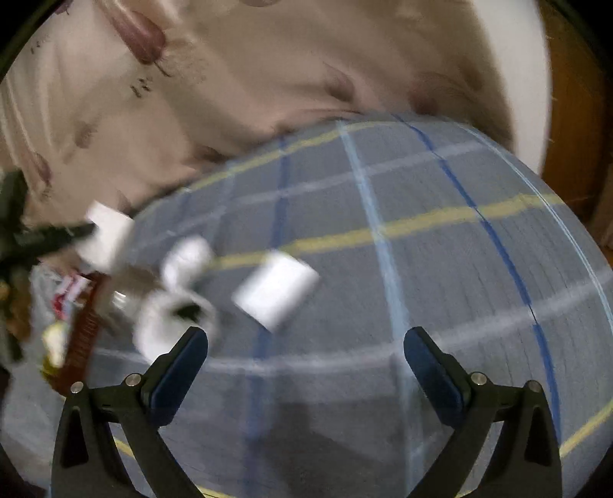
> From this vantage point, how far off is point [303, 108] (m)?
Roughly 0.358 m
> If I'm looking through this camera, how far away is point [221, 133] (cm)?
Roughly 36.3 cm
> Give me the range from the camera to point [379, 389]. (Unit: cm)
Roughly 12.4 cm
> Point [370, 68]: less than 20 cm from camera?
No
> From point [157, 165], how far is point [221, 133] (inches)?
Roughly 6.6 in
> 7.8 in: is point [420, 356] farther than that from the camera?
No
